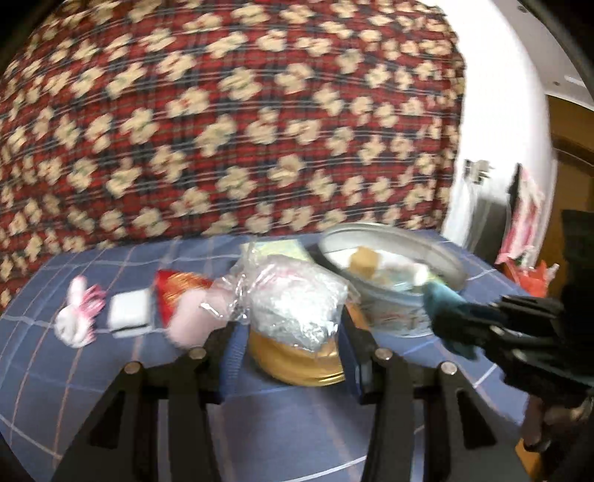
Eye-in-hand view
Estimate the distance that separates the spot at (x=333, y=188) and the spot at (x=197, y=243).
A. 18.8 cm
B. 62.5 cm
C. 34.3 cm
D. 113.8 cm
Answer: C.
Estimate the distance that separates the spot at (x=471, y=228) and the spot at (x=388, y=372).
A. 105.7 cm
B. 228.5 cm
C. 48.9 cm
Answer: A.
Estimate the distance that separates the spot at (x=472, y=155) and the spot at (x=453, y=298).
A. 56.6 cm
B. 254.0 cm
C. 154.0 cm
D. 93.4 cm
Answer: D.
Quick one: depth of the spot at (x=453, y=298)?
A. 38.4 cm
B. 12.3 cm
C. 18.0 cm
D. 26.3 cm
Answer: B.
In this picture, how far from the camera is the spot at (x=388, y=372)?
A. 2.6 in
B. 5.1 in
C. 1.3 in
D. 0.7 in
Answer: A.
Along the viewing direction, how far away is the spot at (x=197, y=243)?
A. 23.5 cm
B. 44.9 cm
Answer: B.
